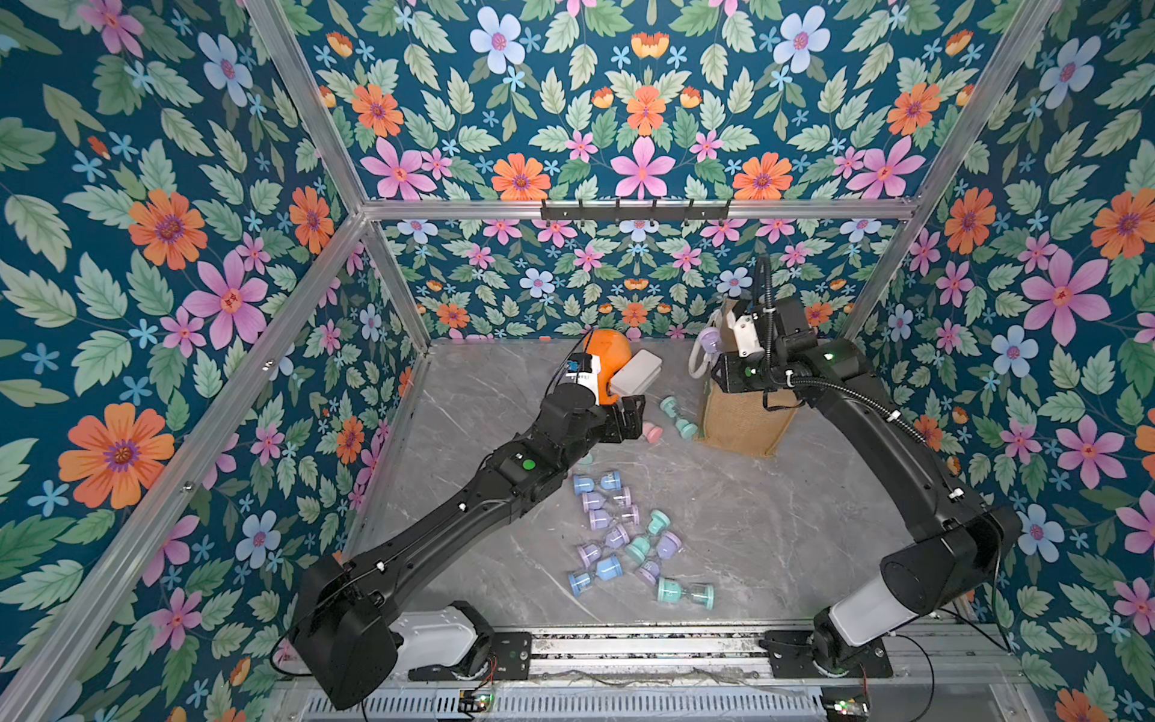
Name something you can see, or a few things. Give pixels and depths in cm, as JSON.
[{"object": "teal hourglass near bag", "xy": [668, 404], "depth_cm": 105.0}, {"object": "purple hourglass", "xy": [589, 553], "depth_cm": 83.2}, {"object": "teal hourglass", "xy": [659, 520], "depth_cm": 88.3}]
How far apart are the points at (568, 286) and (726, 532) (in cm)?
69.2
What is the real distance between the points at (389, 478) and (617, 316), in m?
0.687
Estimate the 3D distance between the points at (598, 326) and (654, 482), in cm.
47.6
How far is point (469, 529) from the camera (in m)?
0.483
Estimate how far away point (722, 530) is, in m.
0.895
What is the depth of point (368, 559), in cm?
43.5
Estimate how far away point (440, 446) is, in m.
1.024
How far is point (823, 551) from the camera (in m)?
0.867
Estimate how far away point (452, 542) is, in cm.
46.7
